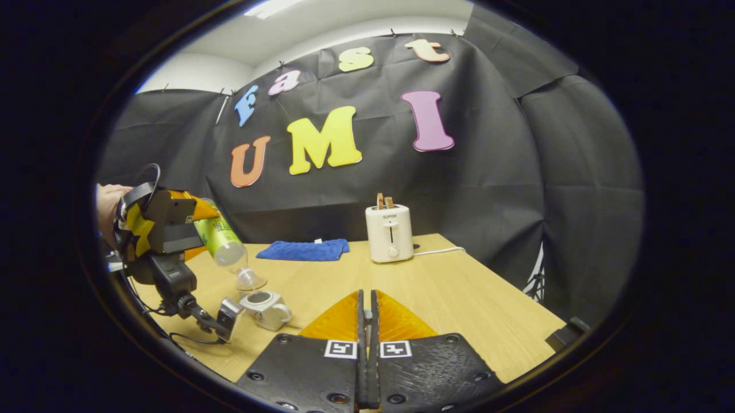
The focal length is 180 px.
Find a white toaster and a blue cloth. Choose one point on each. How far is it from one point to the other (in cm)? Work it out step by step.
White toaster: pixel (389, 221), depth: about 47.3 cm
Blue cloth: pixel (294, 251), depth: about 61.9 cm
Gap in the image plane: about 35.6 cm
Depth gap = 61.9 - 47.3 = 14.6 cm
Straight-line distance = sqrt(gap in the image plane^2 + depth gap^2) = sqrt(35.6^2 + 14.6^2) = 38.5 cm
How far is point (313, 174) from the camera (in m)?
0.762
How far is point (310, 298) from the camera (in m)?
0.311
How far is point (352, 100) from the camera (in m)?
0.700
